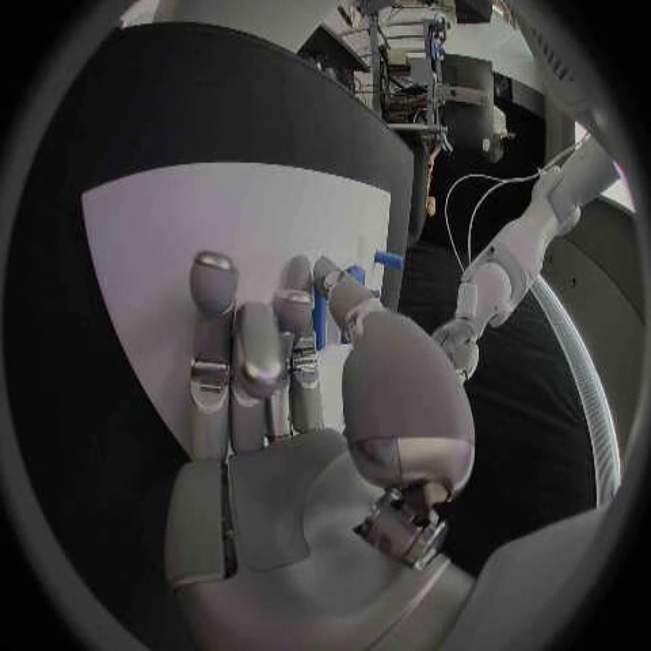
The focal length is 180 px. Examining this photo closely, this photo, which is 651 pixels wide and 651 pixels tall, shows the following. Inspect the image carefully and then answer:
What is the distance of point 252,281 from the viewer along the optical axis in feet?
0.33

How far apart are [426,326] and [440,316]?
0.608ft

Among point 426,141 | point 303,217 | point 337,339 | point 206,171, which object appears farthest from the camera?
point 426,141

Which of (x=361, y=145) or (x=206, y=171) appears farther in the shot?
(x=361, y=145)

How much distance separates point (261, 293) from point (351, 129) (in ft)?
0.57

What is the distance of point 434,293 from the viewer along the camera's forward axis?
151.9 centimetres

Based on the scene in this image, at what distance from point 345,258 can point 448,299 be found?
171.3 centimetres

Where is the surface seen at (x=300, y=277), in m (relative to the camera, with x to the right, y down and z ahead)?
(-0.015, -0.029, 0.137)

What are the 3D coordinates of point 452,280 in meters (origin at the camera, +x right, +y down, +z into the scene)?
(1.436, -0.389, 1.649)

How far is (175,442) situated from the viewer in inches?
3.00

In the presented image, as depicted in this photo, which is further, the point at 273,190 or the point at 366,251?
the point at 366,251

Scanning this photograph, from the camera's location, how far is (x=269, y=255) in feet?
0.35

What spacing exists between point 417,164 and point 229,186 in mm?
1505

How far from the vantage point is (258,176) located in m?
0.09

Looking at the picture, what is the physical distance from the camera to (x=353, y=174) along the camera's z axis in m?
0.18

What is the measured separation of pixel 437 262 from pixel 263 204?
8.069 feet

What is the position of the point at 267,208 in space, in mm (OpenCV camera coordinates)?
(-31, -55, 97)

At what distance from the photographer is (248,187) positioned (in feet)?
0.27

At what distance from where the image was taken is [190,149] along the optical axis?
0.05m

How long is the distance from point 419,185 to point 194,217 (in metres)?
1.53

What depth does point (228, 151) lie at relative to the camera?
69 millimetres

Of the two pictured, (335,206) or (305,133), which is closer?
(305,133)

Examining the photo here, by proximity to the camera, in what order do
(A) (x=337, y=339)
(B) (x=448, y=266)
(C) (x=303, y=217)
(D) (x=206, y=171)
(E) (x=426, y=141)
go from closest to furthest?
(D) (x=206, y=171)
(C) (x=303, y=217)
(A) (x=337, y=339)
(E) (x=426, y=141)
(B) (x=448, y=266)
